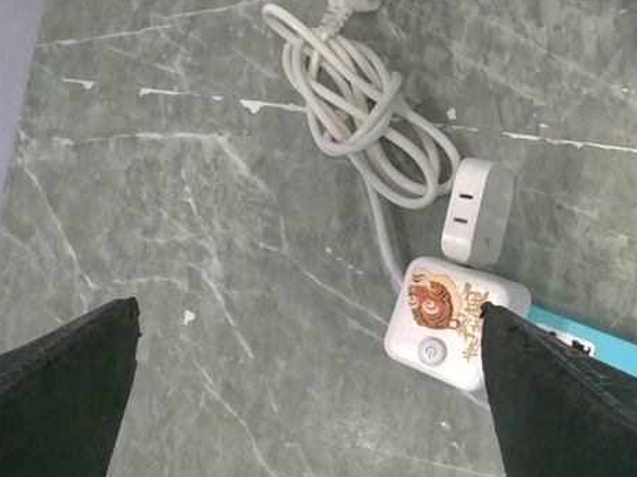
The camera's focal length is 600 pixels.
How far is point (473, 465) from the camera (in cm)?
37.6
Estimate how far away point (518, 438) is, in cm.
11.7
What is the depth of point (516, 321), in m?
0.126
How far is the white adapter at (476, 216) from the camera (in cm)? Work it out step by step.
True span ~ 5.4 cm
Edge pixels: (466, 264), (490, 160)
Apparent span = sqrt((490 - 466)**2 + (264 - 160)**2) = 107 px
Distance = focal length * true span / apparent span = 600 * 5.4 / 107 = 30.3 cm
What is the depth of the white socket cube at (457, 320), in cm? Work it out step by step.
True span ~ 5.8 cm
Edge pixels: (437, 378), (475, 269)
Apparent span = sqrt((475 - 437)**2 + (378 - 269)**2) = 115 px
Distance = focal length * true span / apparent span = 600 * 5.8 / 115 = 30.3 cm
